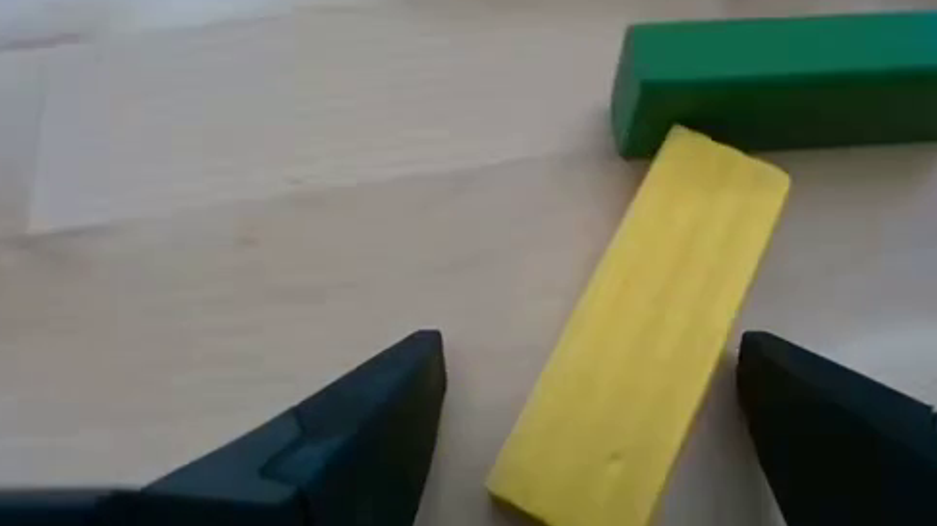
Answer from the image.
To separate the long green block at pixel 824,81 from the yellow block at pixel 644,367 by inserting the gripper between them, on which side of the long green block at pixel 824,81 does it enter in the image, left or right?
left

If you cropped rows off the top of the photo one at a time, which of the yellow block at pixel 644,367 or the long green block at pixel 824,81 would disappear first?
the long green block

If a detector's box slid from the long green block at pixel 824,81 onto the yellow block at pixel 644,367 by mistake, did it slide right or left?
left

